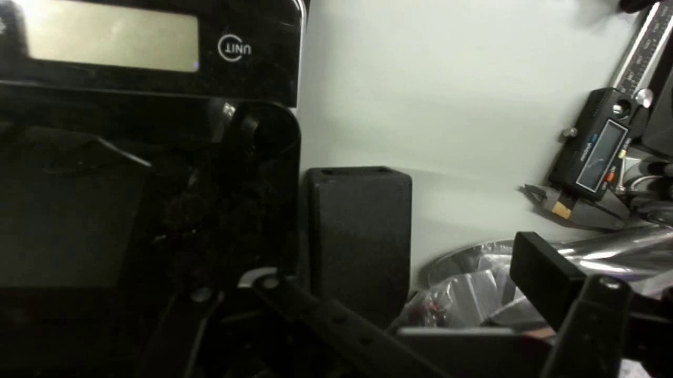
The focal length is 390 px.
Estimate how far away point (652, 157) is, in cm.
23.8
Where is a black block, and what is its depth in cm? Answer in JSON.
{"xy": [358, 196], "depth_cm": 17.2}
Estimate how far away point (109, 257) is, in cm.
16.0
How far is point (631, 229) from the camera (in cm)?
24.1
